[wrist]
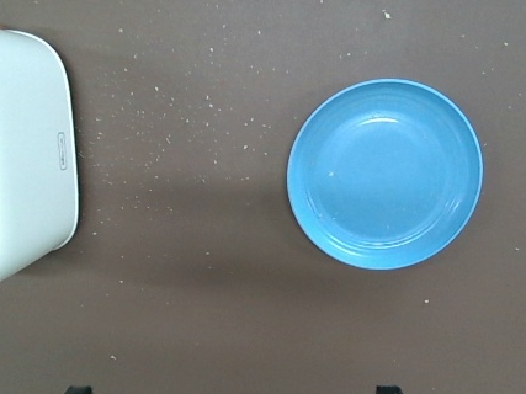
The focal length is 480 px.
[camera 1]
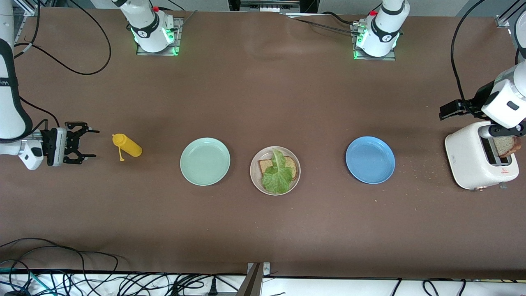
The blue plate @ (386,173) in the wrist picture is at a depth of 50.4 centimeters.
